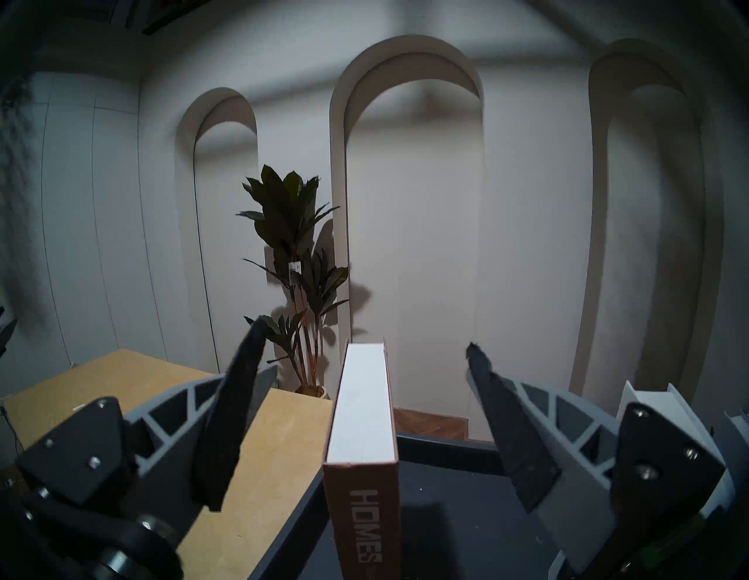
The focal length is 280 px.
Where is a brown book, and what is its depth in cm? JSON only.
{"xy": [360, 462], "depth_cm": 14.0}
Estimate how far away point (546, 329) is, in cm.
133.4
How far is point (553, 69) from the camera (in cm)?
107.9
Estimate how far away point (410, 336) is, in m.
1.784
